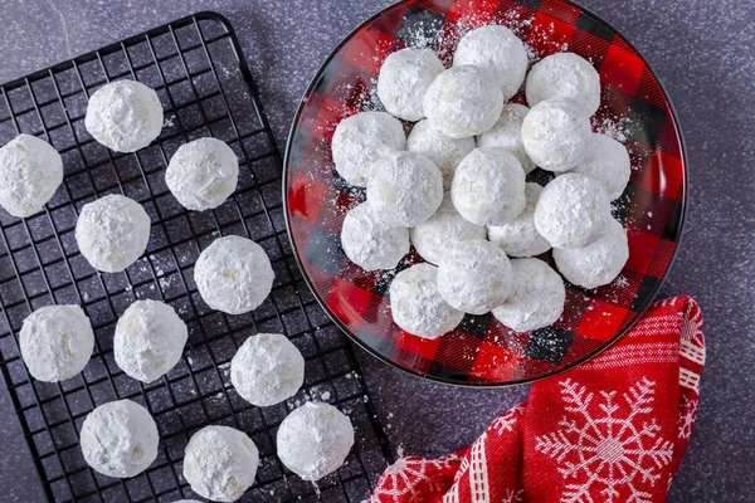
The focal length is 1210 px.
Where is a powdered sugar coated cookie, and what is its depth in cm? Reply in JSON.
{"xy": [571, 211], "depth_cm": 56.1}
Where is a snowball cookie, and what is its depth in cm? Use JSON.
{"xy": [149, 340], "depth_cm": 60.1}
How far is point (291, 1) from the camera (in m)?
0.645
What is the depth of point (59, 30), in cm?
64.9
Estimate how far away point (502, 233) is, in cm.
59.0
